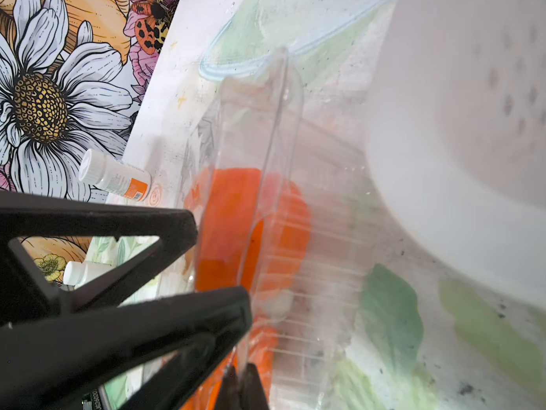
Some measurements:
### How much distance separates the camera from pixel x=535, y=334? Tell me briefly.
The distance from the camera to pixel x=535, y=334 is 11.7 cm.

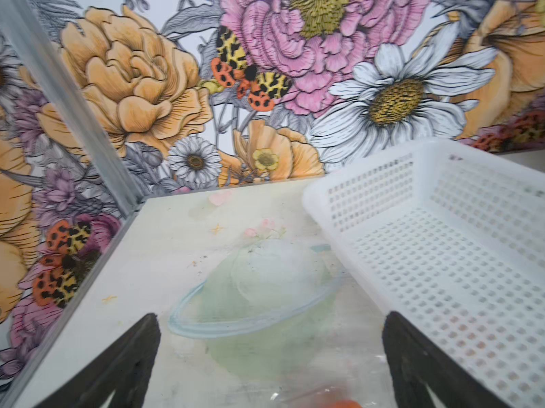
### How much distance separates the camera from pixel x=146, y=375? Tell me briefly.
The distance from the camera to pixel x=146, y=375 is 8.8 cm.

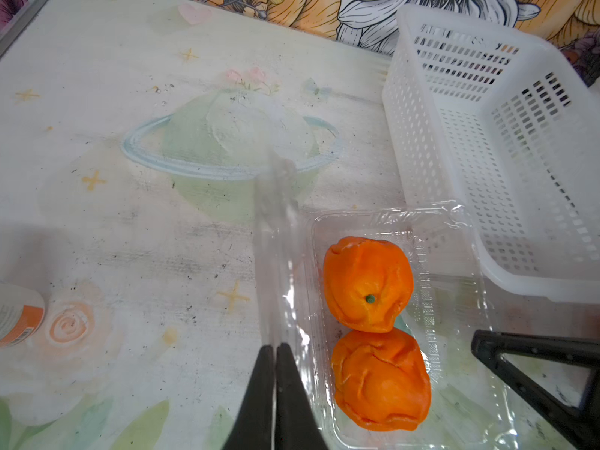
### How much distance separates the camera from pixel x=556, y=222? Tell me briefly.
The distance from the camera to pixel x=556, y=222 is 36.6 cm.

